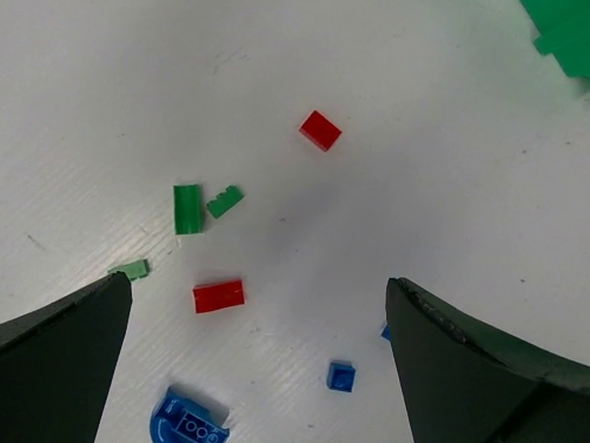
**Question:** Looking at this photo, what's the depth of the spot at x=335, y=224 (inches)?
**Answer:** Depth: 12.6 inches.

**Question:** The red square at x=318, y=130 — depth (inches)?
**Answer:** The red square at x=318, y=130 sits about 12.2 inches away.

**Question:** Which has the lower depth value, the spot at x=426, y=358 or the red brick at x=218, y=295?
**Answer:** The nearer one is the spot at x=426, y=358.

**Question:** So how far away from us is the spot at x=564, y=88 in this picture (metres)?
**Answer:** Around 0.349 metres.

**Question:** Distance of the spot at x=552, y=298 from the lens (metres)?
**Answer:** Roughly 0.344 metres from the viewpoint.

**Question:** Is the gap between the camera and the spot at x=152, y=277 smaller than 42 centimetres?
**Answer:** Yes.

